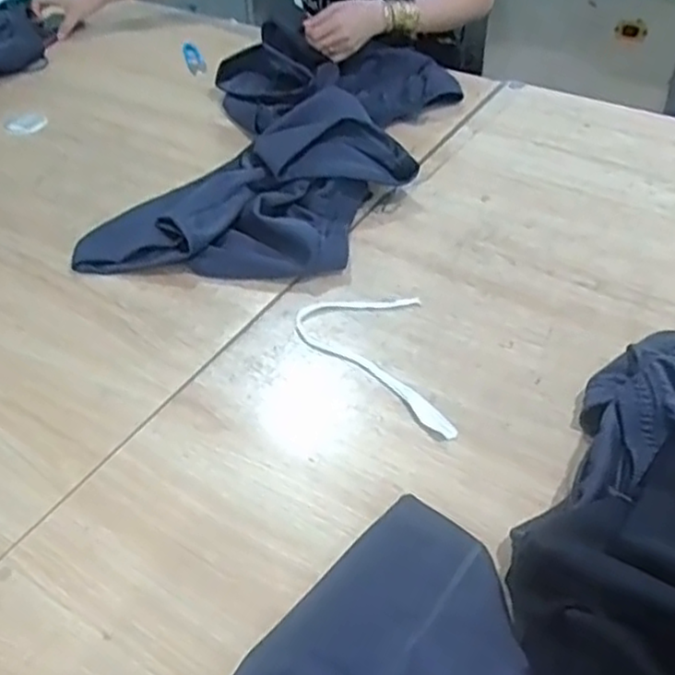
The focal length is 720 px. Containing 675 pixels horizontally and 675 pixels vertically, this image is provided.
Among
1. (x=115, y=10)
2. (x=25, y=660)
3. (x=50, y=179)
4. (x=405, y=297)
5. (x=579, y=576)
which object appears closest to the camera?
(x=579, y=576)

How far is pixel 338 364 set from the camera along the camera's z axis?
734 millimetres

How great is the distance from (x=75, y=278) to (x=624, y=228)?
2.182 feet

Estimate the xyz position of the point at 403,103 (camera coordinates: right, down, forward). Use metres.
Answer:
(0.102, -0.362, 1.114)

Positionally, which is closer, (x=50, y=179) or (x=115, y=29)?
(x=50, y=179)

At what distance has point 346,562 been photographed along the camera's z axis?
55.6 cm

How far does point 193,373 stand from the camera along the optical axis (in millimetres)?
733

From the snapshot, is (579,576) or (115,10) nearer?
(579,576)

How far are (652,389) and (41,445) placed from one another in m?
0.543

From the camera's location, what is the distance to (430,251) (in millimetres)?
862

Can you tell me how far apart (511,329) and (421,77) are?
1.841 feet

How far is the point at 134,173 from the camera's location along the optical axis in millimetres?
988

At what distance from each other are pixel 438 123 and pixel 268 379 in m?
0.554

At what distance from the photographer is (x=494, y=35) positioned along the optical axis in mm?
1967

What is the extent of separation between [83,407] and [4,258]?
0.283 m

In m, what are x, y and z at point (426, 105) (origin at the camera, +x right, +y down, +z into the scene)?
(0.137, -0.358, 1.111)

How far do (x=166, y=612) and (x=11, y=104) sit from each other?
938 mm

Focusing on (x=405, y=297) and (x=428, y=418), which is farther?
(x=405, y=297)

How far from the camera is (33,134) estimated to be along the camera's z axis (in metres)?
1.125

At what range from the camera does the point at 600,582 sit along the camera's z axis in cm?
43.4

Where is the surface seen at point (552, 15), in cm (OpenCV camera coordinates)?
(56.6, -84.7, 189.0)

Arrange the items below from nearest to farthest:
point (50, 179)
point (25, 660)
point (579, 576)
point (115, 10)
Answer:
point (579, 576) < point (25, 660) < point (50, 179) < point (115, 10)

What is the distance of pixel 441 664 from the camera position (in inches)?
19.33
